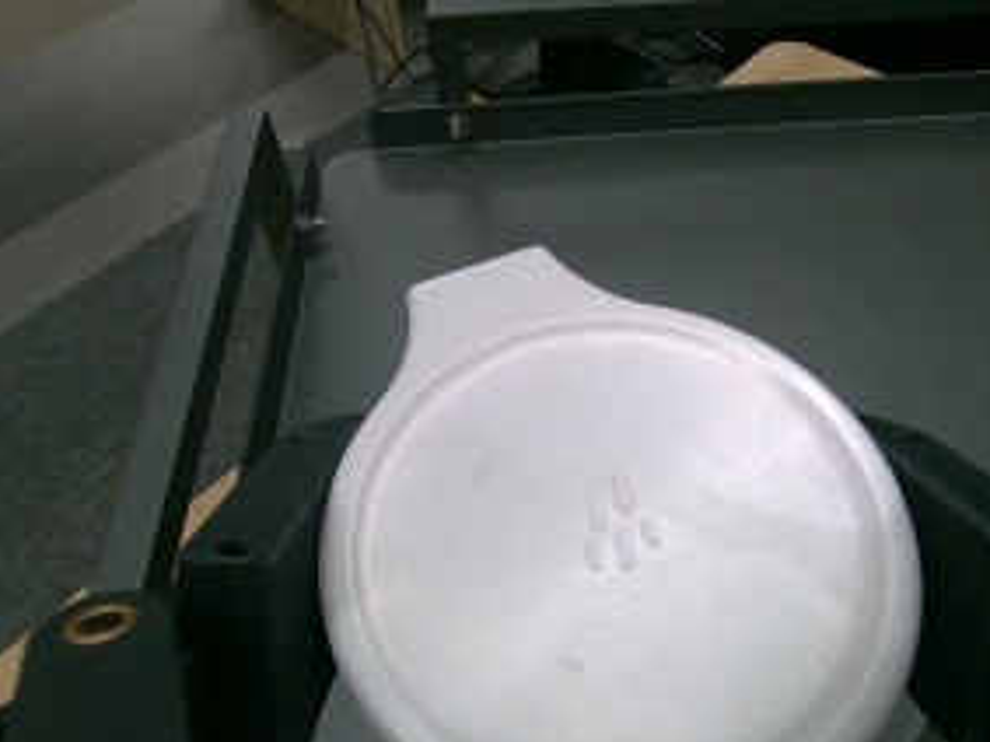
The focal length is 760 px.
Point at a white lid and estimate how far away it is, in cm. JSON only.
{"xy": [620, 582], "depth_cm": 8.0}
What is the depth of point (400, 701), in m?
0.075
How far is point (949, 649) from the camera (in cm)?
8.1
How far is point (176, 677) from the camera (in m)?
0.064
